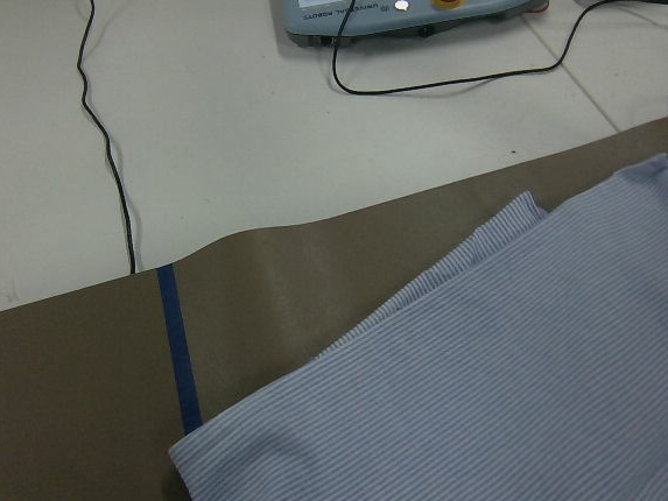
**Question:** What's the camera's distance to pixel (462, 446) in centimeters? Leave out the unit.
**Answer:** 25.5

**Question:** Between pixel (347, 69) and pixel (553, 304), which is at greater depth?
**Answer:** pixel (347, 69)

**Question:** From where this photo was taken, how far away is pixel (322, 294) in centimeters? Leave out the unit.
**Answer:** 31.7

**Question:** Find the distance between pixel (57, 117) and the camera. (in centimeters) Leave out the unit.
**Answer:** 56.3

**Question:** What's the length of the vector from pixel (322, 294) to pixel (57, 117) in centimeters? Leave out the unit.
**Answer:** 40.9

**Question:** How far is pixel (450, 204) from me, looking through this camera in centimeters? Leave out the unit.
**Answer:** 35.0

**Question:** Guess how far pixel (371, 499) is from the lens. (in centimeters) Leave out the unit.
**Answer:** 23.8

